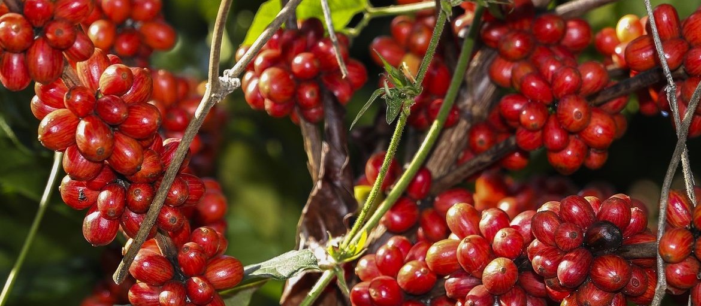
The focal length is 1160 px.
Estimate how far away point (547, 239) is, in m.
0.410
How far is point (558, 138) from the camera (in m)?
0.476
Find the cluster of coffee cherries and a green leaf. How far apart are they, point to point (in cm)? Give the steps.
Cluster of coffee cherries: at (299, 73), depth ≈ 49.0 cm
Green leaf: at (283, 265), depth ≈ 43.7 cm
Difference in the image plane ≈ 7.6 cm
Depth difference = 49.0 - 43.7 = 5.3 cm
Distance = √(difference in the image plane² + depth difference²) = √(7.6² + 5.3²) = 9.3 cm
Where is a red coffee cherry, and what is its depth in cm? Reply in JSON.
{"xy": [151, 267], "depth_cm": 41.6}
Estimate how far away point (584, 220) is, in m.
0.411
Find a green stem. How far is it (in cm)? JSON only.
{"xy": [432, 129], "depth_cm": 46.1}
